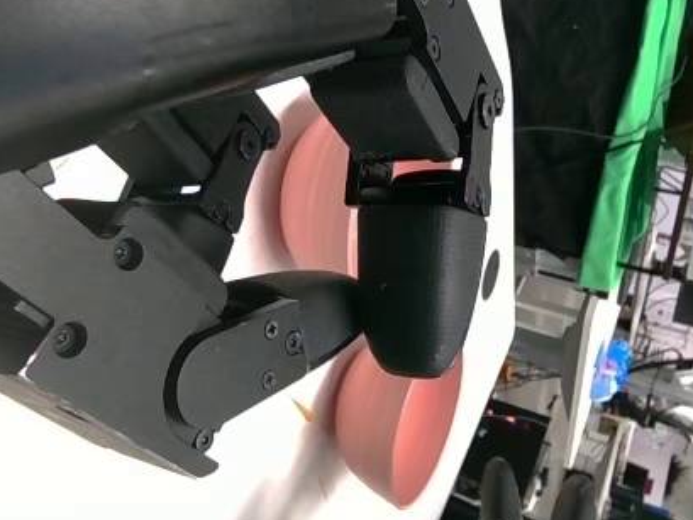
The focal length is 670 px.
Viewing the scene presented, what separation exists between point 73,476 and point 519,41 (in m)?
0.862

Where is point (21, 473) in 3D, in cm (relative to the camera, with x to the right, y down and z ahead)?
(-11.2, 7.4, 25.0)

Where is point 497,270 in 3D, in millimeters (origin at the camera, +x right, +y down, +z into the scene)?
(178, 12, 785)

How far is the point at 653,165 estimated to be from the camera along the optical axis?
1.131 meters

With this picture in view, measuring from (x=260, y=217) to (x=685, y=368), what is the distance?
113.71 inches

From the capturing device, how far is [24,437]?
0.247 metres

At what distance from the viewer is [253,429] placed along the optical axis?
0.384 m

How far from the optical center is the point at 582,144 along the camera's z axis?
3.302ft

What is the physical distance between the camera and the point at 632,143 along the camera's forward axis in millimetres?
988

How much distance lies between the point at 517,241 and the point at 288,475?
0.828 meters

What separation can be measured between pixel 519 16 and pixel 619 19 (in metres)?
0.141

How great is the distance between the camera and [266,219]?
34.6cm

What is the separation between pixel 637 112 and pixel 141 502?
90.1 cm

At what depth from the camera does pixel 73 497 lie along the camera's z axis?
0.275 m

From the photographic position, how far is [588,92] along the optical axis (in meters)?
0.962

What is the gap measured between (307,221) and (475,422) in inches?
24.27

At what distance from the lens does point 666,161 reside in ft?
3.882

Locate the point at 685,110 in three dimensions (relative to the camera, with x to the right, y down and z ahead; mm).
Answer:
(656, -288, 1226)
